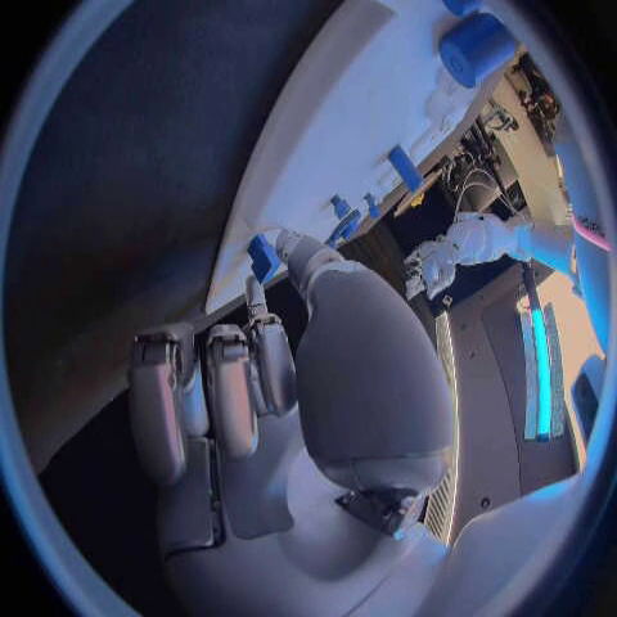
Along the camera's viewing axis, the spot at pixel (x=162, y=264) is 7.8 cm out.
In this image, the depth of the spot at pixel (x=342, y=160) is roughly 9.0 cm.
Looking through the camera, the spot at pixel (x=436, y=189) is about 166.8 cm away.
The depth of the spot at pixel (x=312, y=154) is 7.0 cm.
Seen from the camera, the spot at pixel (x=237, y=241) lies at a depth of 11.0 cm.
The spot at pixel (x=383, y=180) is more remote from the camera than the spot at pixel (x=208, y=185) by 14.9 cm.
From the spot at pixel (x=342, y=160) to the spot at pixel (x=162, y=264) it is 11.7 cm.
